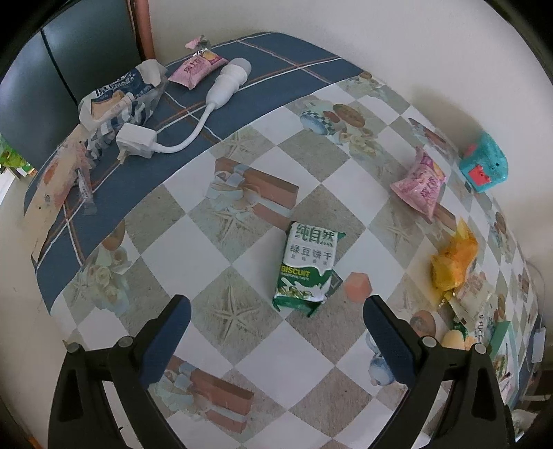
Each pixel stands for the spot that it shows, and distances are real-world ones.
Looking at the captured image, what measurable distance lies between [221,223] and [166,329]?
0.127m

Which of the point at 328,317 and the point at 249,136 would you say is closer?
the point at 328,317

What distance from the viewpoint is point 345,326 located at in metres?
0.176

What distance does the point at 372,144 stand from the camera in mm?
247

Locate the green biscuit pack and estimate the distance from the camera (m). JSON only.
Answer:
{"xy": [307, 266], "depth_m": 0.164}

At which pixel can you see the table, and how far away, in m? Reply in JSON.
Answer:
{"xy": [241, 366], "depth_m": 0.157}

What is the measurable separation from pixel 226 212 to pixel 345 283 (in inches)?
5.12

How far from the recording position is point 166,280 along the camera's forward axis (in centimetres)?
17.1

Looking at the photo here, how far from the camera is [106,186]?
19.0 centimetres

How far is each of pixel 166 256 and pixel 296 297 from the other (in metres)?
0.122

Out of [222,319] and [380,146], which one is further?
[380,146]

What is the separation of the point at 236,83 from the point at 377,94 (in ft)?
0.844

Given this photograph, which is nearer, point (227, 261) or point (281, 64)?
point (227, 261)

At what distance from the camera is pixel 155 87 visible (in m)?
0.212

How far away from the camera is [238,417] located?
13.9 cm

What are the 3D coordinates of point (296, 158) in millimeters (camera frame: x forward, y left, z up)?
(223, -22, 87)

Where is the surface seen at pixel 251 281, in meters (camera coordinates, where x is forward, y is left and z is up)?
(0.180, 0.021, -0.038)

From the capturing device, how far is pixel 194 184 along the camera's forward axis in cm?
20.1

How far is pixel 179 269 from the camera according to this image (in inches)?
6.91
